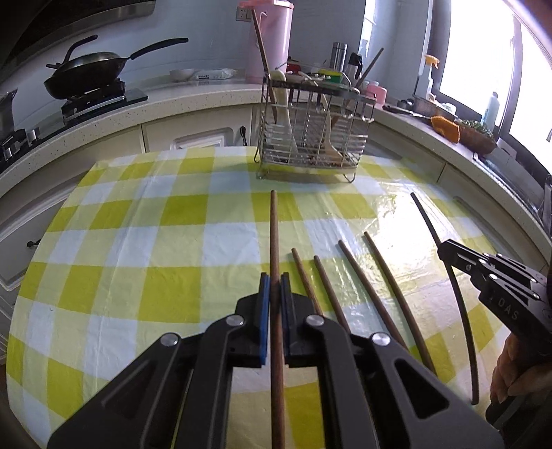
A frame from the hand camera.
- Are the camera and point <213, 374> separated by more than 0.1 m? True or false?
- false
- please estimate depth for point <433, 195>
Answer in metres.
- 0.364 m
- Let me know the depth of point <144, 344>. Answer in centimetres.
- 12.7 cm
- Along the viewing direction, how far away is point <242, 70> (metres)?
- 0.873 m
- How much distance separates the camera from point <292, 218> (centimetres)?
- 25.5 cm
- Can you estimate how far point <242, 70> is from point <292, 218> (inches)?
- 40.4 in
